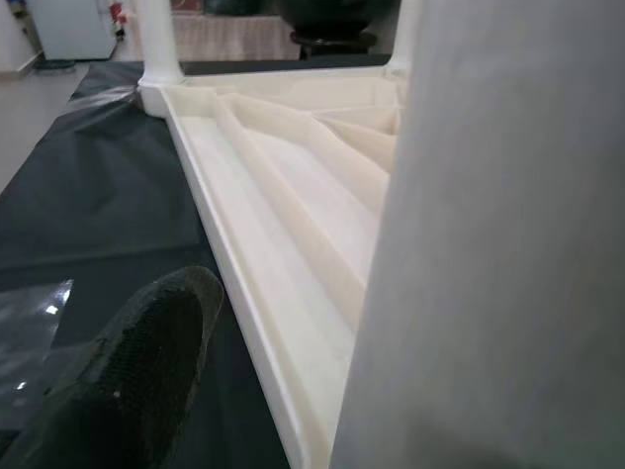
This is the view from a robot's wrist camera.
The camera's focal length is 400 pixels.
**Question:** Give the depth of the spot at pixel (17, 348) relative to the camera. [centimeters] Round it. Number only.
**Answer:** 20

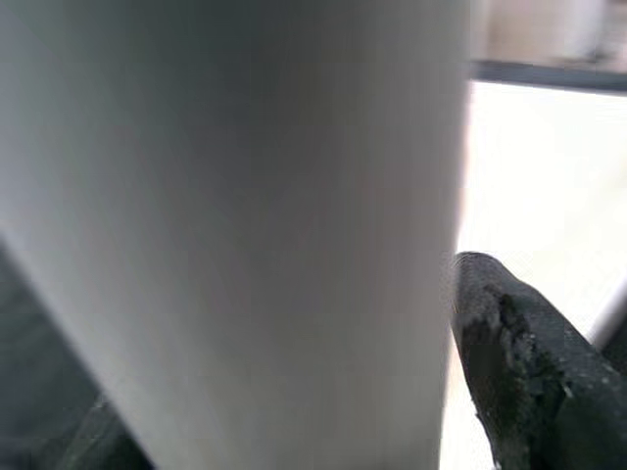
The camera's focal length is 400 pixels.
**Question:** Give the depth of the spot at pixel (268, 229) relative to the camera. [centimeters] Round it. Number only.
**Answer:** 4

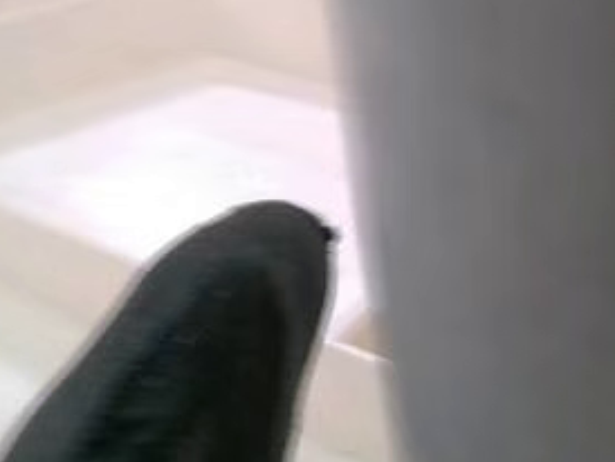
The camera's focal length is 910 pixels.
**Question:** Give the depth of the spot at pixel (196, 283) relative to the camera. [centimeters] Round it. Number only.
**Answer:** 8

